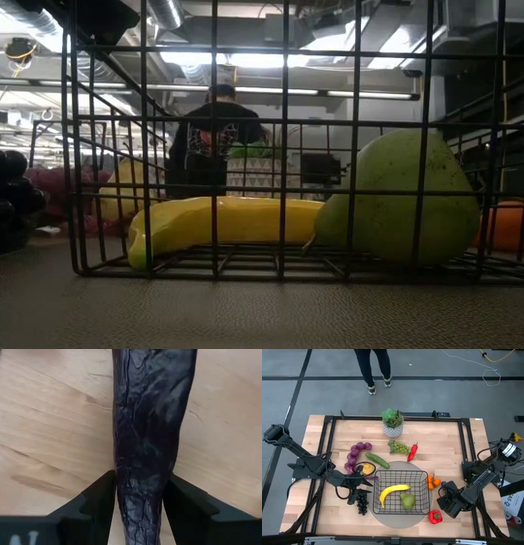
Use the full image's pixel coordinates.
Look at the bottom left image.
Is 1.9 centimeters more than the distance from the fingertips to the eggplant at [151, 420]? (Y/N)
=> N
